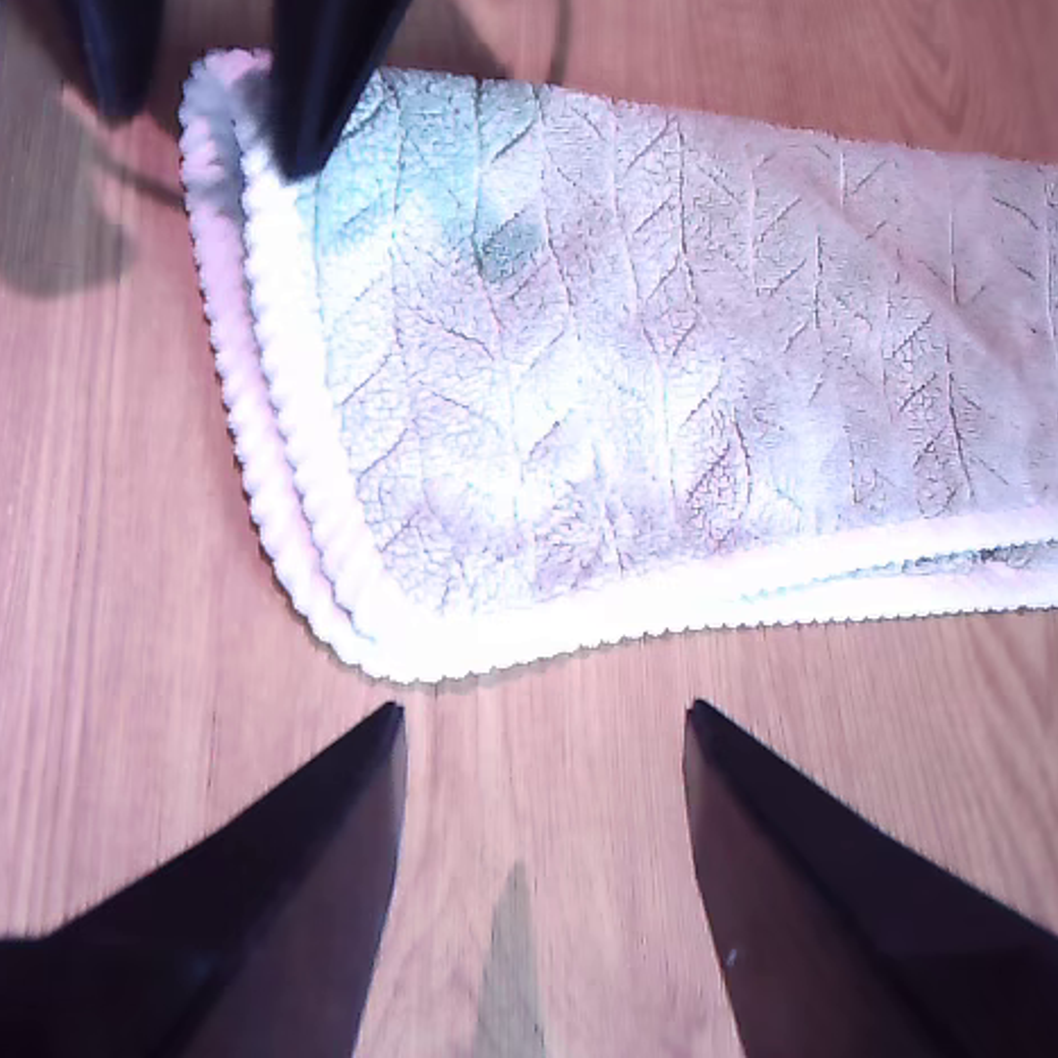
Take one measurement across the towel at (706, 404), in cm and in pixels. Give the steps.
Physical span ≈ 13.3 cm
Opposite edges: (689, 114), (719, 625)
Span in the image = √((719 − 689)² + (625 − 114)²) = 512 px
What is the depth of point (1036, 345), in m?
0.32
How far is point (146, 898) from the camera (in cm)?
8.4
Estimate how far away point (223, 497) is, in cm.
19.9
